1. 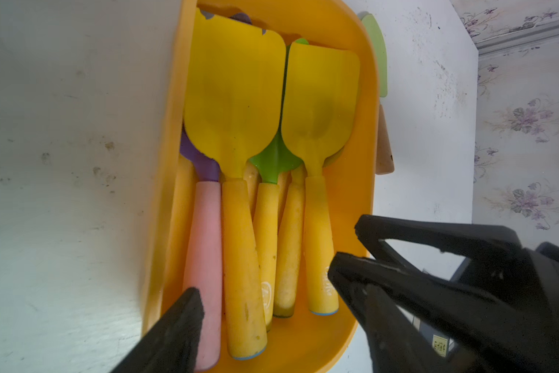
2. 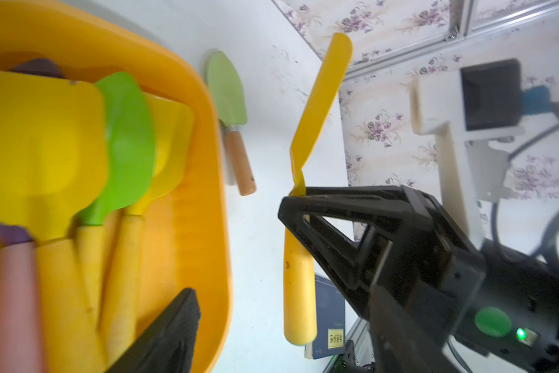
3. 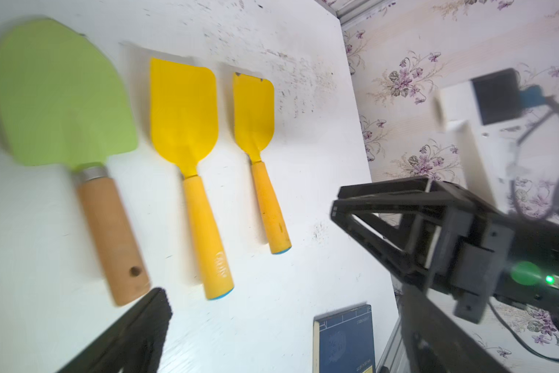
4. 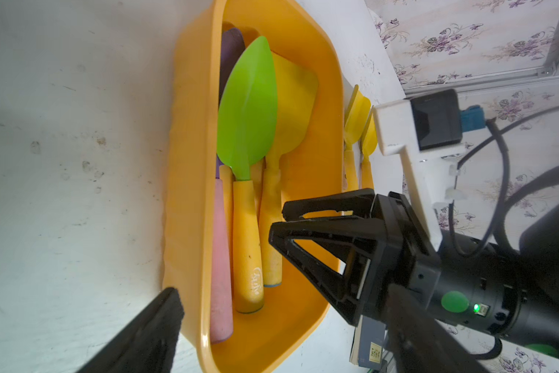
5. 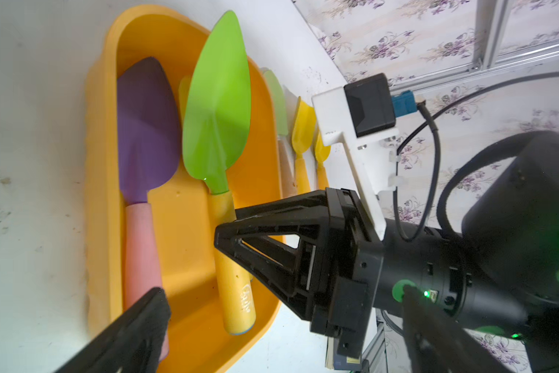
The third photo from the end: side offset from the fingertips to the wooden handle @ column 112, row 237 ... left by 11.9 centimeters
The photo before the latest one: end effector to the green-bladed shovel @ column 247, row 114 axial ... 13.4 centimeters
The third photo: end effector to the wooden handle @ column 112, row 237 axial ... 6.4 centimeters
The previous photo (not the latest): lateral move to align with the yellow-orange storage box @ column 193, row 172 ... left by 5.4 centimeters
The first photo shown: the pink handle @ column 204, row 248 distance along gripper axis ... 5.4 centimeters
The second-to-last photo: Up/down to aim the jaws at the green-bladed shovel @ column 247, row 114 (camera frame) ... up
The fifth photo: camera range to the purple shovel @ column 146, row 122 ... 20.4 centimeters
